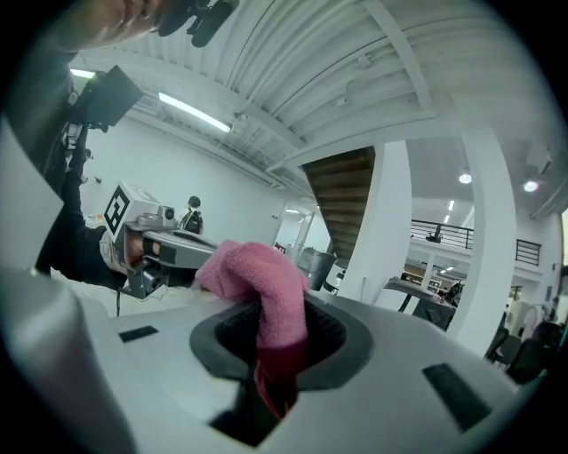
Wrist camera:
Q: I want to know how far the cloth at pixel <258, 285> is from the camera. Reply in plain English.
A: Judging by eye, the cloth at pixel <258, 285> is 0.08m from the camera.
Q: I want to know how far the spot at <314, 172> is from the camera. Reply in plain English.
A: Judging by eye, the spot at <314, 172> is 2.43m from the camera.
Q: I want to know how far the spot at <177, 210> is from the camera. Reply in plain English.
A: Judging by eye, the spot at <177, 210> is 2.44m from the camera.
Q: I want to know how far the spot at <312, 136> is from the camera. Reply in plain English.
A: Judging by eye, the spot at <312, 136> is 1.79m from the camera.
